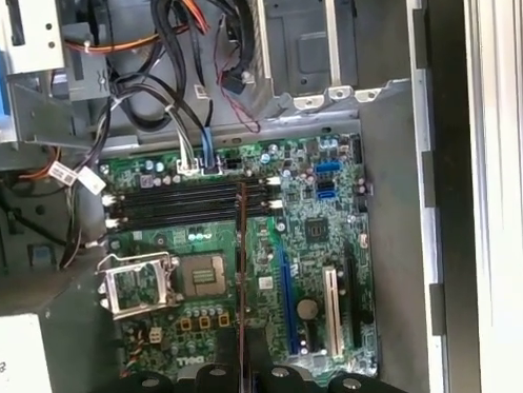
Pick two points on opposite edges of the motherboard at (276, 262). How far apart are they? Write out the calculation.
Real size ≈ 23.3 cm
Opposite edges: (118, 271), (369, 257)
Apparent size = √((369 - 118)² + (271 - 257)²) = 251 px
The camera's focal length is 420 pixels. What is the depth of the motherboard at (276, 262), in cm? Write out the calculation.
Distance = focal length × real size / apparent size = 420 × 23.3 / 251 = 39.0 cm
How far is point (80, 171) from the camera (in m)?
0.358
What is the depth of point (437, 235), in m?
0.234
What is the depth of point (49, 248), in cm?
40.4
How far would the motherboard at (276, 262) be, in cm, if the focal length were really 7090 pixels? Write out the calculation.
Distance = focal length × real size / apparent size = 7090 × 23.3 / 251 = 658.2 cm
